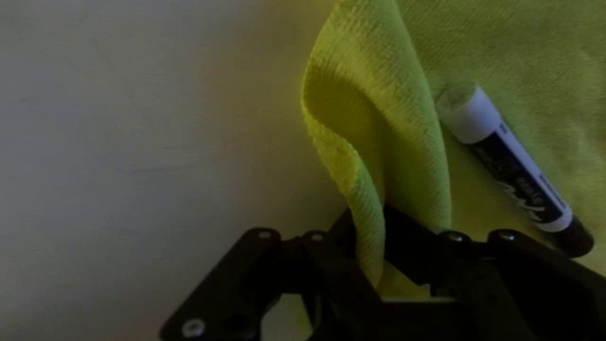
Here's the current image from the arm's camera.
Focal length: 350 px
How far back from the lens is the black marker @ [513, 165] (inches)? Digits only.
6.1
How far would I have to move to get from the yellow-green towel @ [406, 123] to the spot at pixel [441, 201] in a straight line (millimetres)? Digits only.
39
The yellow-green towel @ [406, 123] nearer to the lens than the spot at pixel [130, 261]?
yes
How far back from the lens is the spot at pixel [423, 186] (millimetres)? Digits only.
143
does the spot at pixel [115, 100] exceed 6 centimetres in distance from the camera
yes
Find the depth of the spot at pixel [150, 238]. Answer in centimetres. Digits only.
15.5
